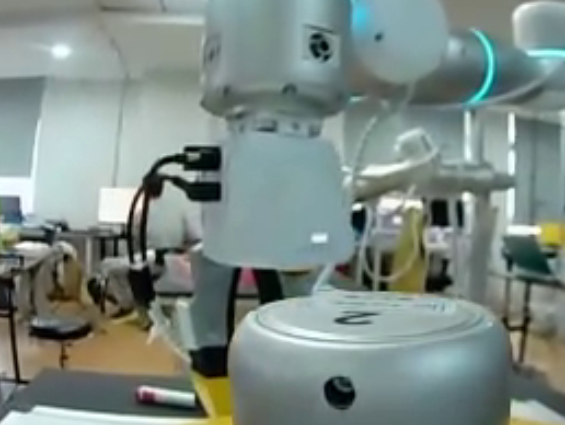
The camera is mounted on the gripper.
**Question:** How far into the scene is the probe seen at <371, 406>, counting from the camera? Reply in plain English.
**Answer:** The probe seen at <371, 406> sits 0.064 m from the camera.

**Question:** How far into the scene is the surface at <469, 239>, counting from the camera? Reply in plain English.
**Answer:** The surface at <469, 239> sits 2.124 m from the camera.

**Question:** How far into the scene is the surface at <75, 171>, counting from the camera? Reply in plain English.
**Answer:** The surface at <75, 171> sits 4.556 m from the camera.

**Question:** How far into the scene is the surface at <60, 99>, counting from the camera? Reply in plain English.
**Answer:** The surface at <60, 99> sits 4.512 m from the camera.

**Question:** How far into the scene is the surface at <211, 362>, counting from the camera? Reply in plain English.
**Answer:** The surface at <211, 362> sits 0.297 m from the camera.

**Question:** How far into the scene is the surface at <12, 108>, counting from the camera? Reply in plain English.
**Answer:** The surface at <12, 108> sits 4.346 m from the camera.

